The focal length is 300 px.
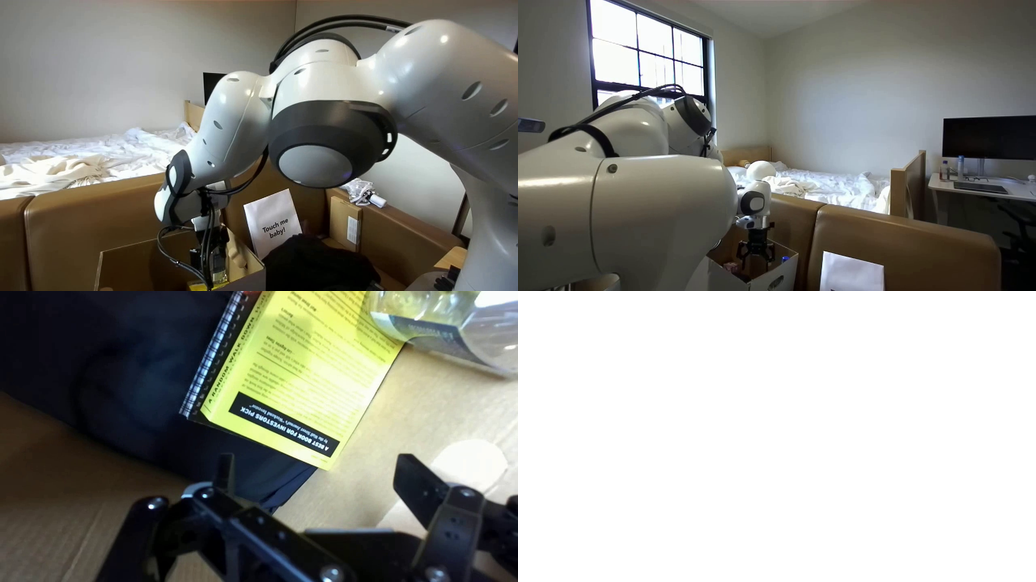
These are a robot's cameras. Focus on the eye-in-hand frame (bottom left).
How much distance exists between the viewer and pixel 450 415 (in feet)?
0.754

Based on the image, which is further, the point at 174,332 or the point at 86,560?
the point at 174,332

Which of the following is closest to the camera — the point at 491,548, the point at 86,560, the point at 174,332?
the point at 491,548

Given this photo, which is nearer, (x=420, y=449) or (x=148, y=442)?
(x=420, y=449)

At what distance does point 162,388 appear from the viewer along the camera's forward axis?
0.284 metres

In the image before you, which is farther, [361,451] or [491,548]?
[361,451]

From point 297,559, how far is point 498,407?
20.6cm

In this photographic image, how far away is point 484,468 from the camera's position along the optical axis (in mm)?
196

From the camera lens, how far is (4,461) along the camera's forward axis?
249 millimetres

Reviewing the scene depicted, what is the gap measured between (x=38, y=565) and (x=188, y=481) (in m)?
0.161

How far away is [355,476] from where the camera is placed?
0.293 meters

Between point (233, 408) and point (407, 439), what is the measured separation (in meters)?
0.154

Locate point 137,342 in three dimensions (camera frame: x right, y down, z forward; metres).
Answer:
(-0.109, -0.084, 0.263)

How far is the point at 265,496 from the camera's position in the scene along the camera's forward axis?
364 mm

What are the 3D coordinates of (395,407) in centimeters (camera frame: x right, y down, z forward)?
(12.6, -2.8, 28.0)

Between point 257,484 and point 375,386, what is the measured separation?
16.7 cm

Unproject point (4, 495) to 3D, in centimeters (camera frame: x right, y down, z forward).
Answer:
(-19.5, 4.5, 22.6)

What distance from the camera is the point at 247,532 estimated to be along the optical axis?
88 mm

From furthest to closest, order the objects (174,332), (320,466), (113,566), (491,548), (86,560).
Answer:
(320,466) > (174,332) > (86,560) > (491,548) > (113,566)

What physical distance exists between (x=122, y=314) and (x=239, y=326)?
0.099m

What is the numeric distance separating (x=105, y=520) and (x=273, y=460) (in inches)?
6.73

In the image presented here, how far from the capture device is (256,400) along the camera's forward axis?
0.880ft

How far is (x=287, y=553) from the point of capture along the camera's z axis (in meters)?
0.078
